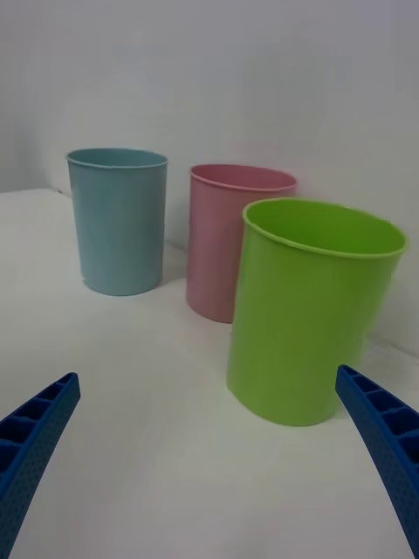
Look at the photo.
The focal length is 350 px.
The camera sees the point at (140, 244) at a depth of 22.2 inches.
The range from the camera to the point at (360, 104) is 18.1 inches.
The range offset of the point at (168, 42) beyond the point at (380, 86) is 7.1 inches.
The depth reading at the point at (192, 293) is 22.3 inches.
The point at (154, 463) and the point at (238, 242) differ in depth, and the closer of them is the point at (154, 463).
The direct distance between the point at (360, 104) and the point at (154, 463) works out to 20.1 inches.
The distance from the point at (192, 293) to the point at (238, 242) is 5.3 inches.
